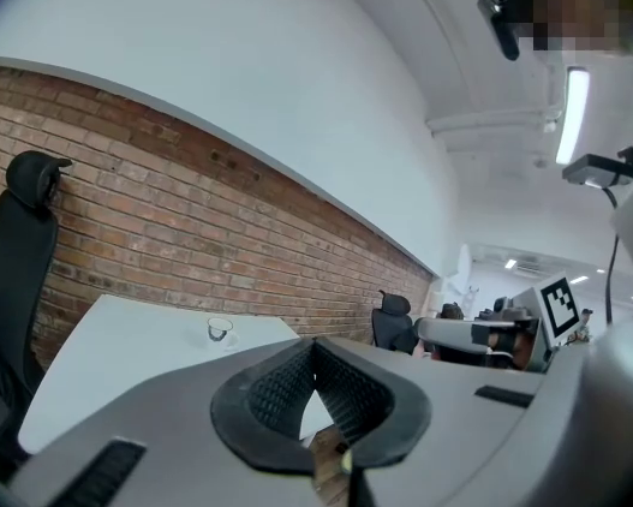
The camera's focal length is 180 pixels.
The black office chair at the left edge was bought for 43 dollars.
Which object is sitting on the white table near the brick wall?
A clear cup
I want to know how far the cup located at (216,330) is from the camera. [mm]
~446 mm
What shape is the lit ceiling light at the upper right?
Long and narrow, like a bar
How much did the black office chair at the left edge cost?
43 dollars
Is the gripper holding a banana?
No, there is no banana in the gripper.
